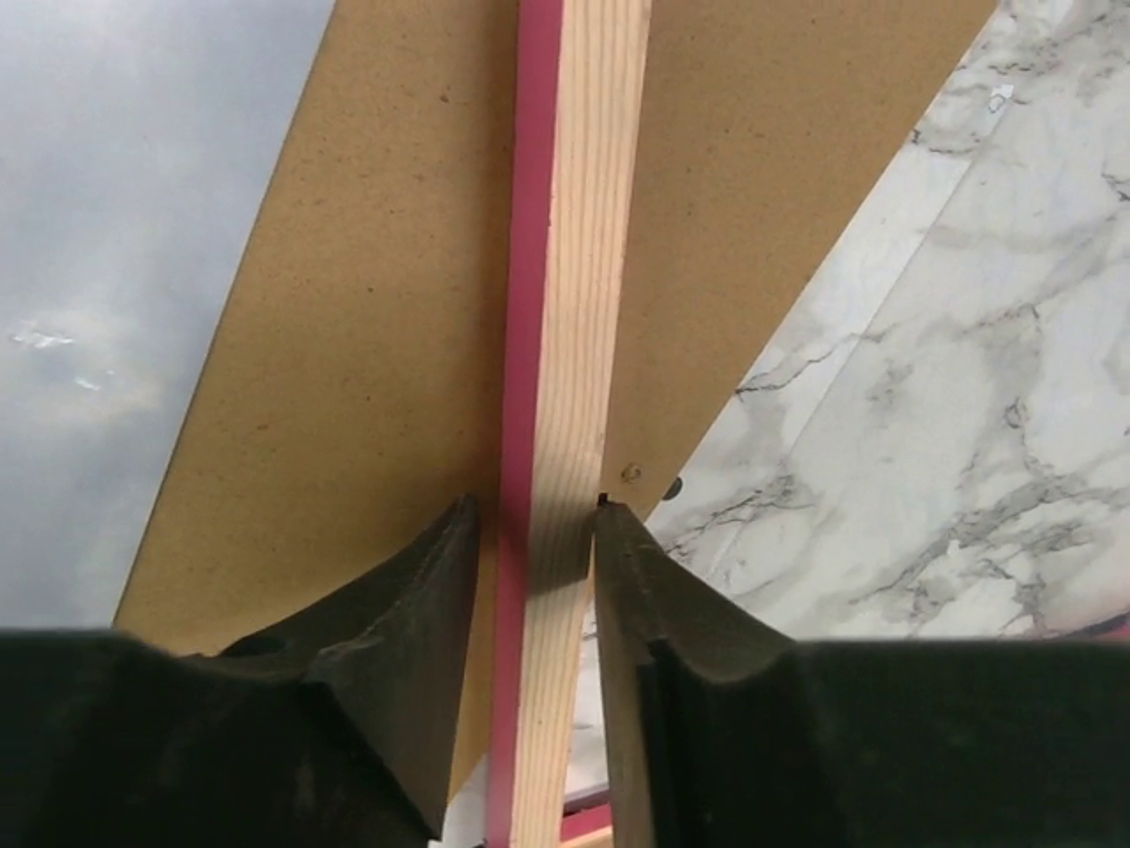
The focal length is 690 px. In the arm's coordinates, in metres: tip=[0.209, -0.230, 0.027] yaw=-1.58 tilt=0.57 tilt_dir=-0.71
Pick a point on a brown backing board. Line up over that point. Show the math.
Brown backing board: at (343, 414)
Spot straight below the gripper: (540, 519)
Gap right in the picture ~ -0.036 m
Gap up in the picture ~ 0.026 m
Picture right, in the arm's axes = (cos(yaw), sin(yaw)) = (cos(-1.58), sin(-1.58)) = (-0.009, -1.000)
Picture up, in the arm's axes = (-sin(yaw), cos(yaw)) = (1.000, -0.009)
Move = gap right * picture right + gap up * picture up = -0.036 * (-0.009, -1.000) + 0.026 * (1.000, -0.009) = (0.026, 0.036) m
New position = tip + move = (0.209, -0.230) + (0.026, 0.036) = (0.235, -0.194) m
Length of the move = sqrt(0.026**2 + 0.036**2) = 0.044 m
Lined up before the move (within 0.02 m)? 0.044 >= 0.02, so no
